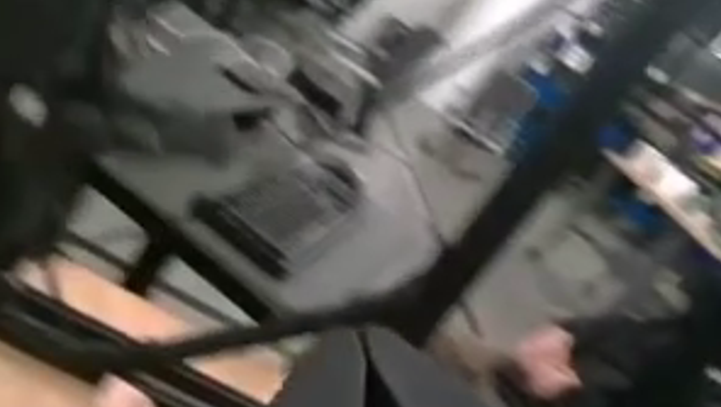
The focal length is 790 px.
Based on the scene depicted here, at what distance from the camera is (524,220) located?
697 millimetres

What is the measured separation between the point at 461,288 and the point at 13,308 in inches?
16.39

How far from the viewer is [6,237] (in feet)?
1.116

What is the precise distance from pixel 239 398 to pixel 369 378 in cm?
74.8

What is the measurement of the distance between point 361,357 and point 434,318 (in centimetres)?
64.6

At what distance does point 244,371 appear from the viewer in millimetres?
878

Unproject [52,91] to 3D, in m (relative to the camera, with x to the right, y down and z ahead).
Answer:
(-0.124, -0.045, 0.307)

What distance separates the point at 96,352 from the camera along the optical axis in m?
0.708

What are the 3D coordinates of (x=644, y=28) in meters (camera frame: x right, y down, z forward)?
(0.220, -0.136, 0.642)

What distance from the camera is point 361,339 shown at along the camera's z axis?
0.336 feet

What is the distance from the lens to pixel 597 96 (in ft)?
2.170

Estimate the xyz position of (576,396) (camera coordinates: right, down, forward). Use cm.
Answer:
(47.1, 42.7, 177.5)

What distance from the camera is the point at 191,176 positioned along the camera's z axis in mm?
1060

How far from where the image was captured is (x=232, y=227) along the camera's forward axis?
0.998 metres

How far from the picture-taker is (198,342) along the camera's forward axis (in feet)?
2.363
